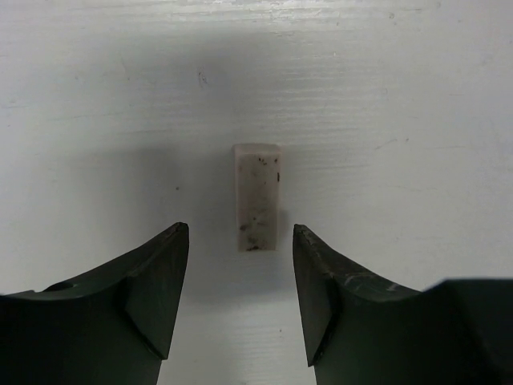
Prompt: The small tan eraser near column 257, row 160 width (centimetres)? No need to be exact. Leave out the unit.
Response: 2

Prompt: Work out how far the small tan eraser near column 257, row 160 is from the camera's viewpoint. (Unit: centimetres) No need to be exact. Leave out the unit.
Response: 14

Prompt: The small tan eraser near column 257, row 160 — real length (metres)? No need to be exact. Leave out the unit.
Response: 0.05

